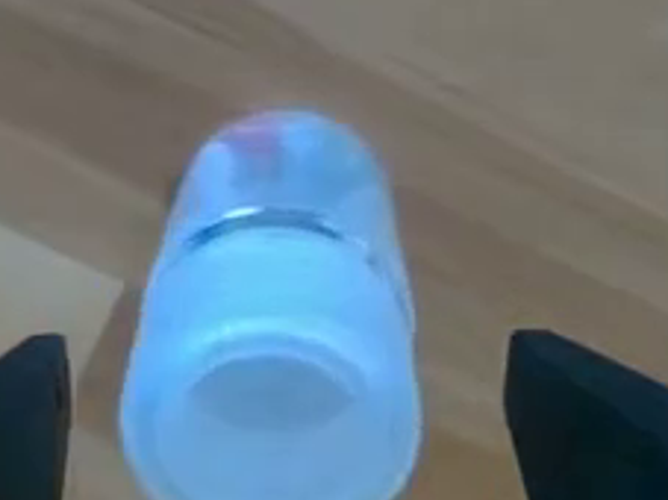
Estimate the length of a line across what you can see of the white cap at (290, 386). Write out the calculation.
True span ≈ 3.1 cm
Opposite edges: (125, 386), (413, 386)
Apparent span = 413 − 125 = 288 px
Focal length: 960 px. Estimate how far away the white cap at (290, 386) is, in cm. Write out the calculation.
Depth = focal length × true span / apparent span = 960 × 3.1 / 288 = 10.3 cm
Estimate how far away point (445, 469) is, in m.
0.18
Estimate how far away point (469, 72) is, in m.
0.15
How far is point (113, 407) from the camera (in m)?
0.18
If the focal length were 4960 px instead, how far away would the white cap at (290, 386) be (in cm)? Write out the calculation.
Depth = focal length × true span / apparent span = 4960 × 3.1 / 288 = 53.4 cm
